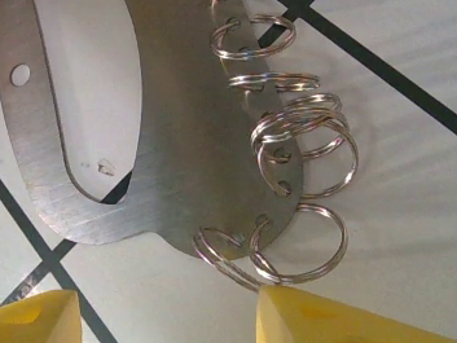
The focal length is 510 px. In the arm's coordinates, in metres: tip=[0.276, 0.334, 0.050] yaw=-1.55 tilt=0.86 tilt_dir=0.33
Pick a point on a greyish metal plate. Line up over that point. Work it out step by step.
Greyish metal plate: pixel (197, 179)
Where the gripper would land: (220, 312)
Gap right in the picture ≈ -0.003 m
Gap up in the picture ≈ 0.034 m
Picture right, in the arm's axes = (cos(yaw), sin(yaw)) = (cos(-1.55), sin(-1.55)) = (0.021, -1.000)
Picture up, in the arm's axes = (-sin(yaw), cos(yaw)) = (1.000, 0.021)
Move = gap right * picture right + gap up * picture up = -0.003 * (0.021, -1.000) + 0.034 * (1.000, 0.021) = (0.034, 0.004) m
Goal = tip + move = (0.276, 0.334) + (0.034, 0.004) = (0.310, 0.338) m
Distance to move = sqrt(0.034^2 + 0.004^2) = 0.034 m
Lined up before moving (within 0.02 m)? 0.034 >= 0.02, so no
